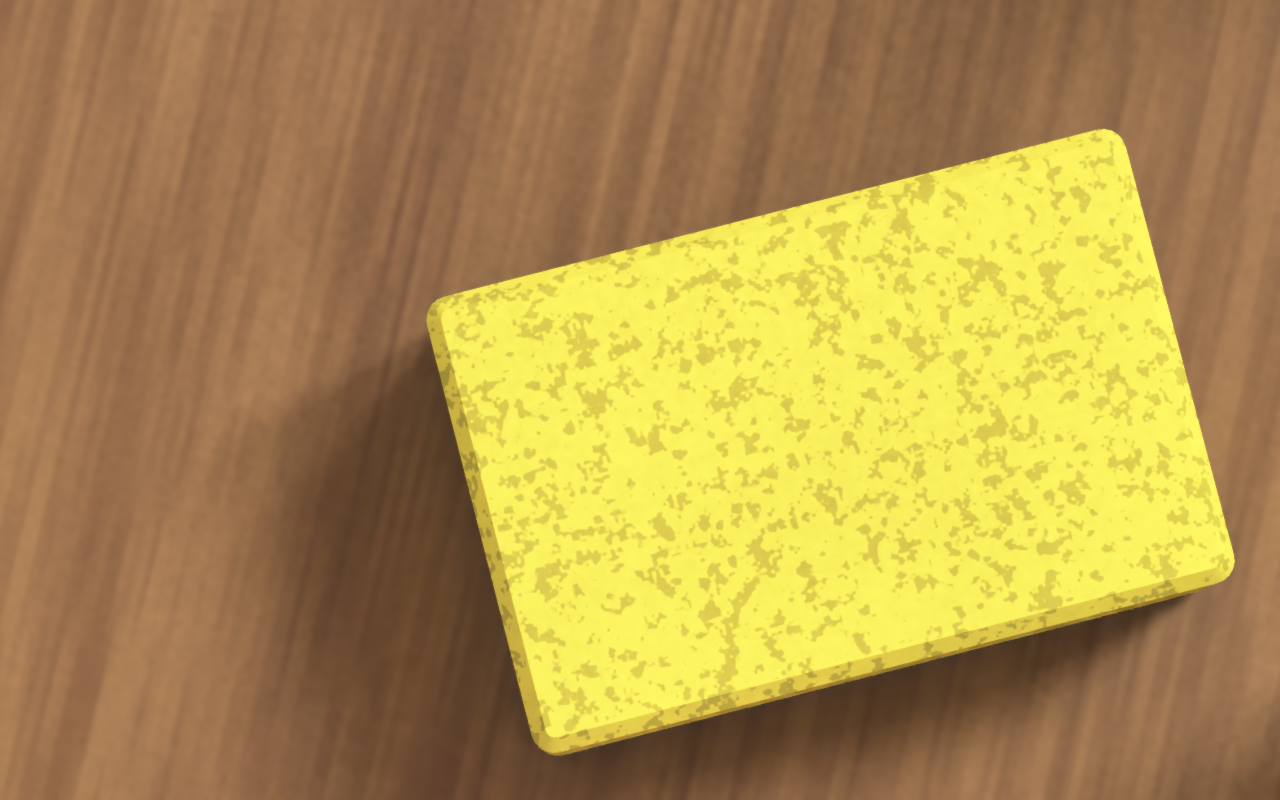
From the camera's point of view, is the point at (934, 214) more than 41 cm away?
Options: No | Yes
Yes
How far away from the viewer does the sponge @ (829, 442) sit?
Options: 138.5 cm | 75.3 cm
75.3 cm
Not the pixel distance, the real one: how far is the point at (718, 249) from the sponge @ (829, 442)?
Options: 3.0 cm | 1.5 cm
3.0 cm
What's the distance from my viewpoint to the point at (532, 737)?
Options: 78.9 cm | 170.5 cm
78.9 cm
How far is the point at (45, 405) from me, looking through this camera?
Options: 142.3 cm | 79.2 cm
79.2 cm
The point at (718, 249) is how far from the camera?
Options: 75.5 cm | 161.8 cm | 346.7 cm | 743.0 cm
75.5 cm
